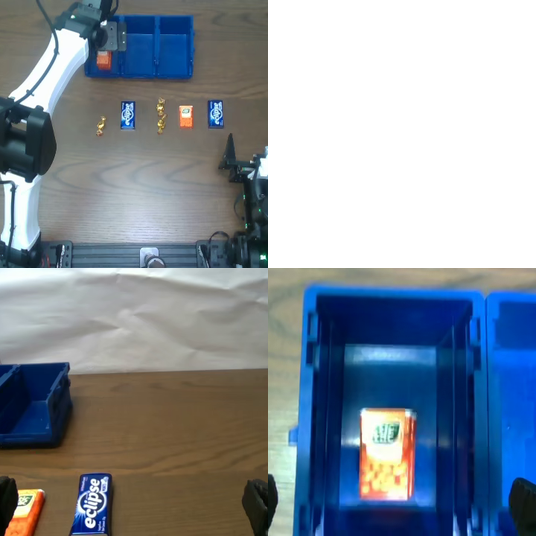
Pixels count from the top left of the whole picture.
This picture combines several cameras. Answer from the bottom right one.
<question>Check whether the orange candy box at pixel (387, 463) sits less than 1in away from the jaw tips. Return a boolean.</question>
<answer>False</answer>
